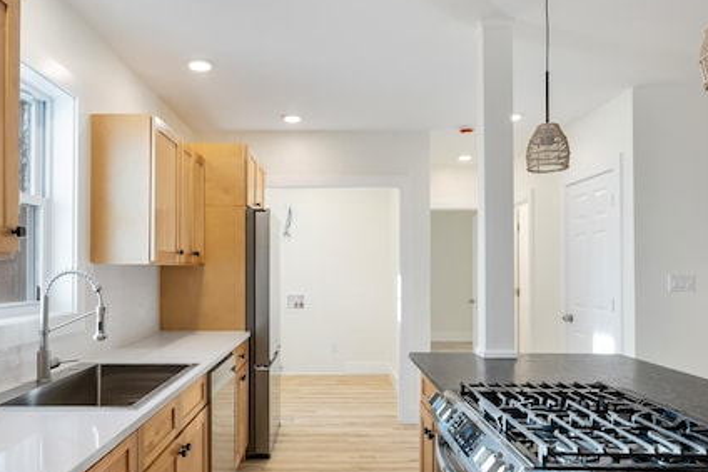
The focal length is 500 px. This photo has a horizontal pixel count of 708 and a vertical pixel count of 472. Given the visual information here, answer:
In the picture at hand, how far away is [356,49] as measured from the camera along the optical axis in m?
2.90

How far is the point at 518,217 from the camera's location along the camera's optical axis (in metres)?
5.86

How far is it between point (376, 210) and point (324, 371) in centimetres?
206

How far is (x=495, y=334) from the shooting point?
2490 millimetres

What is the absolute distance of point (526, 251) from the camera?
221 inches

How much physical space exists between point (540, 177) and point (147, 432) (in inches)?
182

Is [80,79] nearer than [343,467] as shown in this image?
Yes

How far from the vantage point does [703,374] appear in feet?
11.6

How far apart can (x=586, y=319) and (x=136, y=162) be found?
3.59m

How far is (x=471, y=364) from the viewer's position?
7.49 feet

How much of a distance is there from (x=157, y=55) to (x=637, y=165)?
3177 millimetres

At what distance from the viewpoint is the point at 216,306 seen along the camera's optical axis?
3.44m

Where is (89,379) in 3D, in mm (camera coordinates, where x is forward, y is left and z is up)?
(2084, 1164, -630)

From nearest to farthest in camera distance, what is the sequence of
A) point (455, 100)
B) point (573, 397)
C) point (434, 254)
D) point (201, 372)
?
point (573, 397) → point (201, 372) → point (455, 100) → point (434, 254)

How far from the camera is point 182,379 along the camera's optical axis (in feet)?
6.31

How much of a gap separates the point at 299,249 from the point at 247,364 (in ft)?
9.48

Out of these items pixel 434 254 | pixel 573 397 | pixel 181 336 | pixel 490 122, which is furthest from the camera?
pixel 434 254

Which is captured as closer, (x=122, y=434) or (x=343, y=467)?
(x=122, y=434)

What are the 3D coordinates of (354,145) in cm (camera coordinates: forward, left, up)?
(453, 1, 79)

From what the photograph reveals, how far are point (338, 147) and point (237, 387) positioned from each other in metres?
2.36

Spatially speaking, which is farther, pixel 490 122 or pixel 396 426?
pixel 396 426

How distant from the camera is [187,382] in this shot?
1.93 meters

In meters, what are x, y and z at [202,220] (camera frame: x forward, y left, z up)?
(3.43, 1.06, 0.10)
